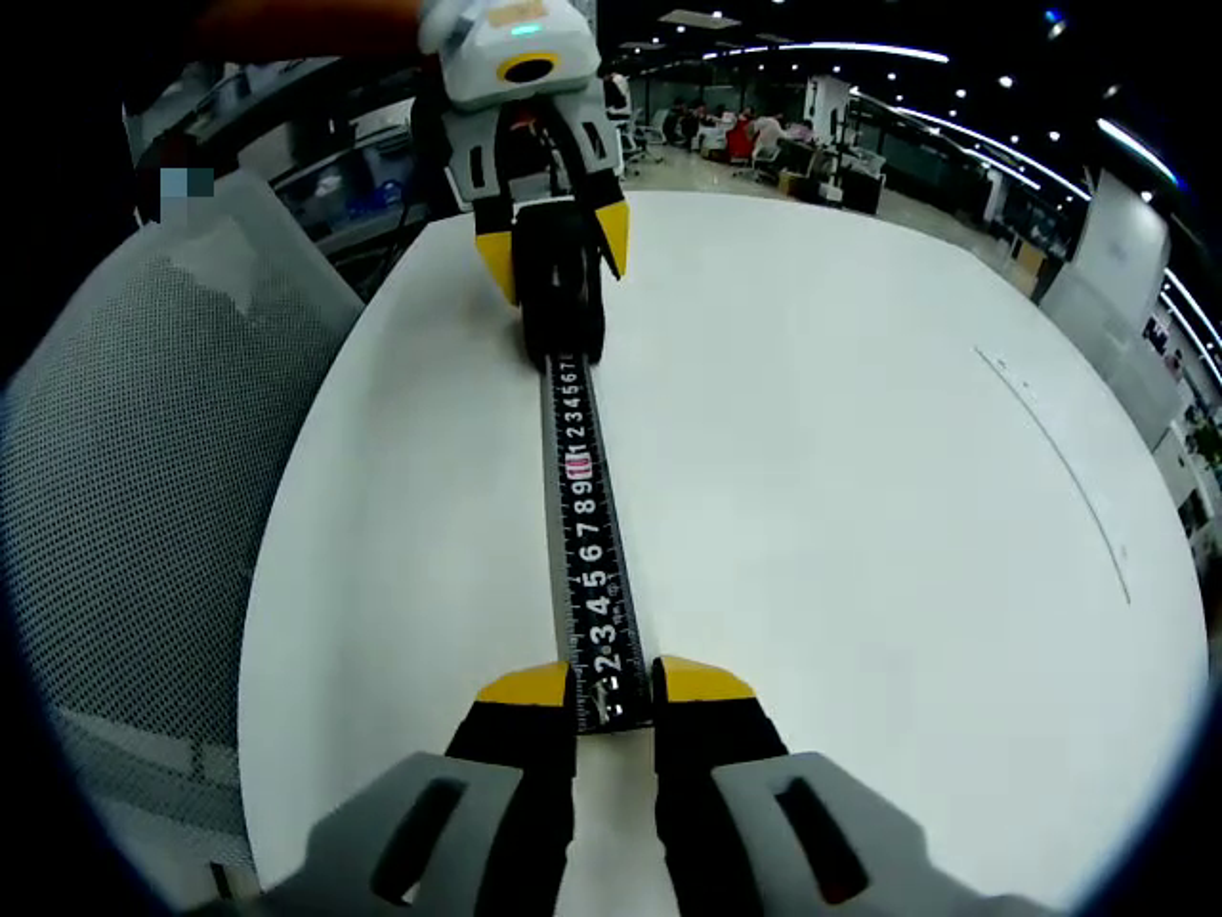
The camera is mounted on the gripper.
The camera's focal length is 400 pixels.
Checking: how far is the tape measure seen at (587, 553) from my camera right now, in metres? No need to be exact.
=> ~0.14 metres
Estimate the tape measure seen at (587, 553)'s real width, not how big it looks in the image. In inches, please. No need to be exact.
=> ~1 inch
